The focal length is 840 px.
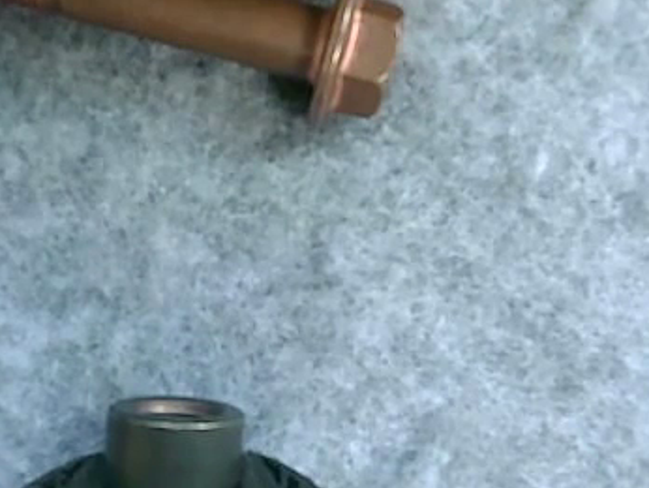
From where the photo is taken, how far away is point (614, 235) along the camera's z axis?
0.15 meters

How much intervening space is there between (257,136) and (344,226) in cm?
2.1

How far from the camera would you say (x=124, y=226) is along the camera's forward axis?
0.456ft

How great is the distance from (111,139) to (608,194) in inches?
3.33

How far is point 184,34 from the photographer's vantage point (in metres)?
0.13

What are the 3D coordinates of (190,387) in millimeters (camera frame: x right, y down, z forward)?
(-22, 24, 138)

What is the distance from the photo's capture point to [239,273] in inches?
5.56

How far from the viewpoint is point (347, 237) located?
14.4 cm

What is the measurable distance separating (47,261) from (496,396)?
79 mm

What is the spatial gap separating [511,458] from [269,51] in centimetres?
7.9

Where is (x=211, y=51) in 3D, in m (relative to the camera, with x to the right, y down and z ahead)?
(-0.018, -0.030, 0.136)

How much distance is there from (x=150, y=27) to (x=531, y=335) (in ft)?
0.26

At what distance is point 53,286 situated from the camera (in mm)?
137

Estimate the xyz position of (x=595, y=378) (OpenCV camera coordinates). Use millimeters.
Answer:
(47, 23, 148)

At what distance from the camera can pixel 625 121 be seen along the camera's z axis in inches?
5.96

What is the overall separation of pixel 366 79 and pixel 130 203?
1.70 inches

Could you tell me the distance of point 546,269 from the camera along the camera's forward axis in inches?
5.83

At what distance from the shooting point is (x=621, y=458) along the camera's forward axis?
14.8 cm
